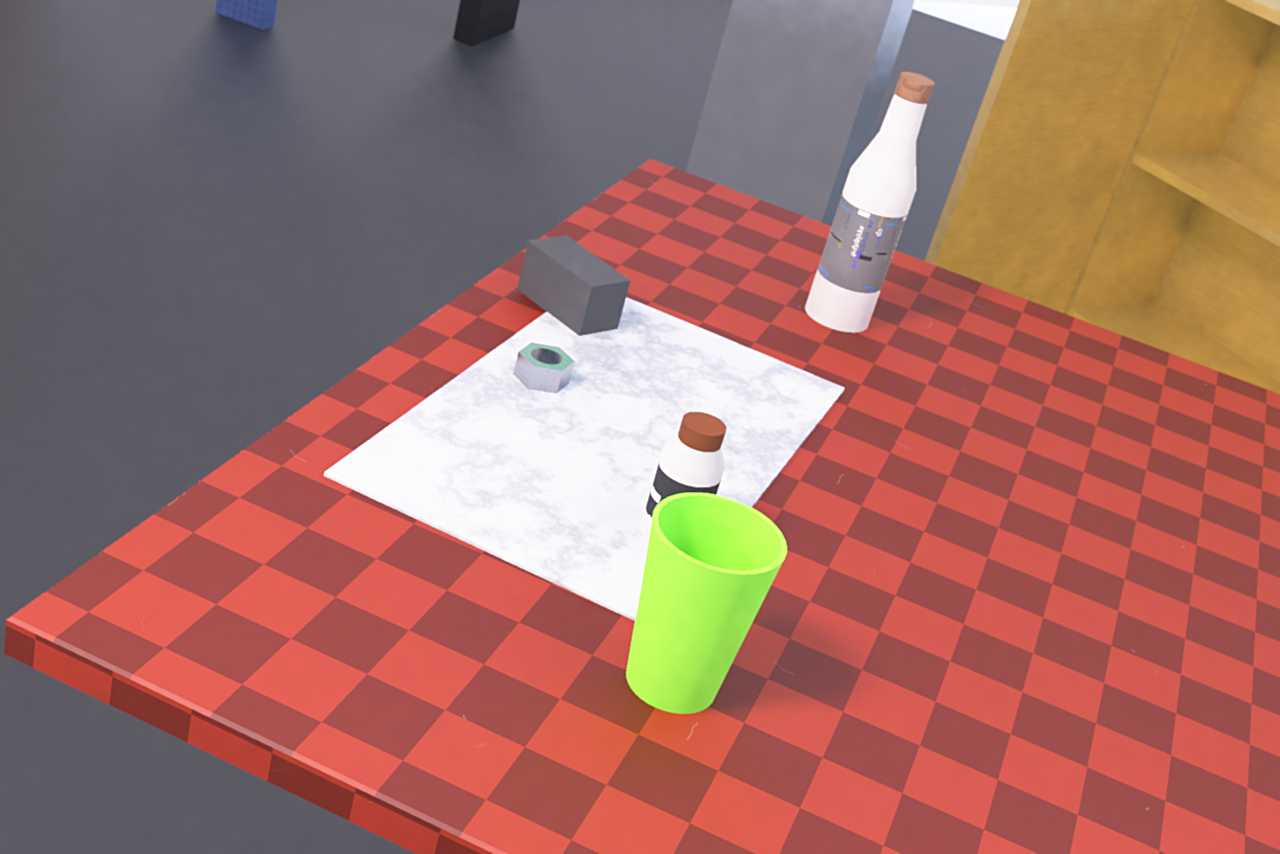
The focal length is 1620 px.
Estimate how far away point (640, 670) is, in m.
0.934
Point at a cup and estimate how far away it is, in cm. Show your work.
Pixel: (698, 597)
Edge pixels: (638, 695), (735, 501)
Span in the image = sqrt((735 - 638)^2 + (695 - 501)^2) = 217 px
Real span ≈ 12.6 cm
Depth = focal length * real span / span in the image = 1620 * 12.6 / 217 = 94.1 cm
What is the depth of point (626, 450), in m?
1.178
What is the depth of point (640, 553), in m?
1.067
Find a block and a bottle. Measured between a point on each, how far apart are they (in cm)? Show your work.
Block: at (573, 285), depth ≈ 131.2 cm
Bottle: at (871, 215), depth ≈ 140.7 cm
Gap across the image ≈ 26.5 cm
Depth gap = 140.7 - 131.2 = 9.5 cm
Straight-line distance = sqrt(gap across the image^2 + depth gap^2) = sqrt(26.5^2 + 9.5^2) = 28.2 cm
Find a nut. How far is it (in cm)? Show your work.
Pixel: (543, 367)
Edge pixels: (515, 363), (571, 372)
Span in the image = sqrt((571 - 515)^2 + (372 - 363)^2) = 57 px
Real span ≈ 4.3 cm
Depth = focal length * real span / span in the image = 1620 * 4.3 / 57 = 122.2 cm
